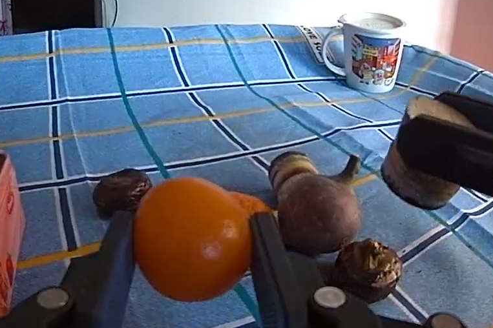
Measuring x from the photo's centre, increasing to the right, is the printed mug's horizontal error negative or positive?
1: negative
2: positive
Answer: 2
Scanning this image right to left, as in Arabic, would you reach the dark wrinkled fruit located at 121,190 after or before the centre?
1: after
2: before
Answer: 1
To drag the printed mug away from the dark wrinkled fruit located at 121,190, should I pull it rightward in the picture?
1: no
2: yes
Answer: 2
If the screen darkens row by row starting at the top, which of the dark wrinkled fruit located at 121,190 or the printed mug goes dark first?
1: the printed mug
2: the dark wrinkled fruit
Answer: 1
